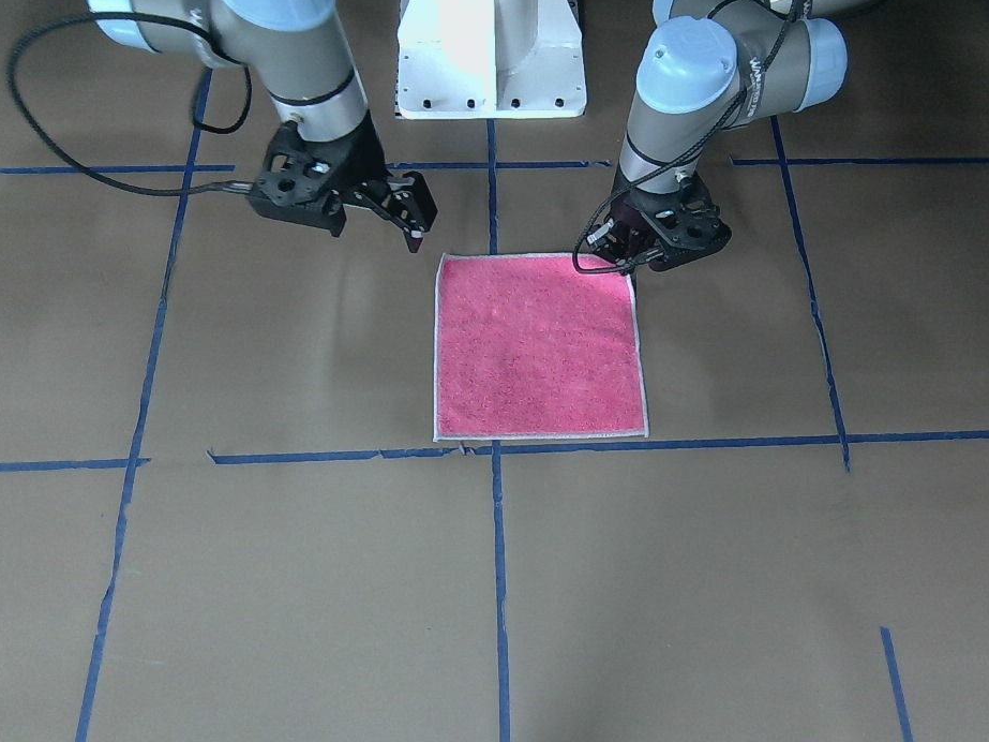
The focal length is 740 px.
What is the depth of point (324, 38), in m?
0.561
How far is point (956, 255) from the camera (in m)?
0.969
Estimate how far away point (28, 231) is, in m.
0.924
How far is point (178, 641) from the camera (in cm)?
74.0
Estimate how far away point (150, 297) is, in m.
0.892
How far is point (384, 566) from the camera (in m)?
0.779
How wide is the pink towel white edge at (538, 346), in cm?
24.6
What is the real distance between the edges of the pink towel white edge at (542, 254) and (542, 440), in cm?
23.8
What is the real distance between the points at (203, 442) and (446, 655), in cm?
35.6
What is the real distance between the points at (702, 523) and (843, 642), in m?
0.182
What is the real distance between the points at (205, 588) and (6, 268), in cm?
48.1
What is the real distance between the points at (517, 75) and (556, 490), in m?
0.591
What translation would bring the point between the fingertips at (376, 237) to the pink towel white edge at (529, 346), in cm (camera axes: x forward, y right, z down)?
8.2, 16.4, 11.7
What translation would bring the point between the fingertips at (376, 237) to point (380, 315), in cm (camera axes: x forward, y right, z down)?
8.8, -1.5, 7.9
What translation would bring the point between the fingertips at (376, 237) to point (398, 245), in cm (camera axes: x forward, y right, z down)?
13.7, -0.4, -1.4
